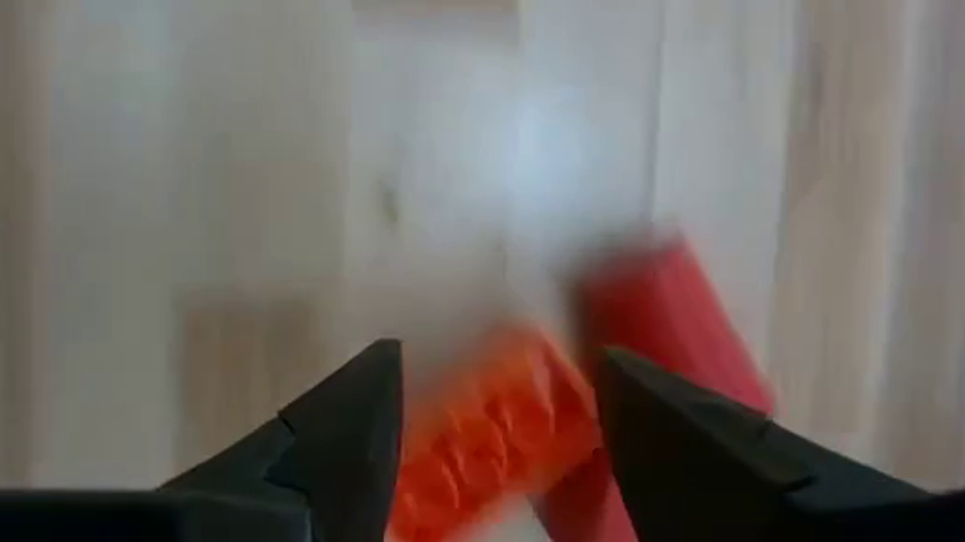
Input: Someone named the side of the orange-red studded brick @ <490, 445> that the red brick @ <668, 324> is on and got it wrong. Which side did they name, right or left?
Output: Left
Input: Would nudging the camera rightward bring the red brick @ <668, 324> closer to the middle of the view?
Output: Yes
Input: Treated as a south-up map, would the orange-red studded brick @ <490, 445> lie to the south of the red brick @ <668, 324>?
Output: No
